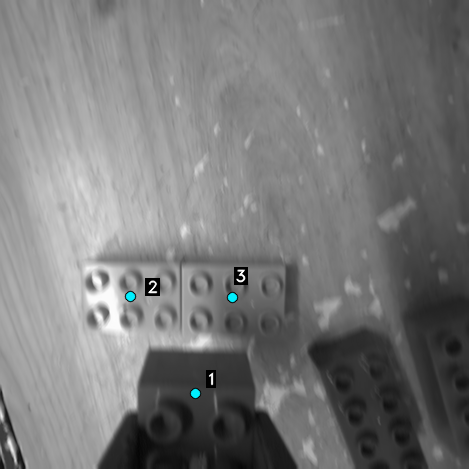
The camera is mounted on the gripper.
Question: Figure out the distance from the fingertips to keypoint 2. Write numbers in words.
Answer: seven centimetres

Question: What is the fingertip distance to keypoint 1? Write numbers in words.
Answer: two centimetres

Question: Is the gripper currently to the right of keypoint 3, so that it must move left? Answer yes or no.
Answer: no

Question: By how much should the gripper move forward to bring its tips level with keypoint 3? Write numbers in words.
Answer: six centimetres

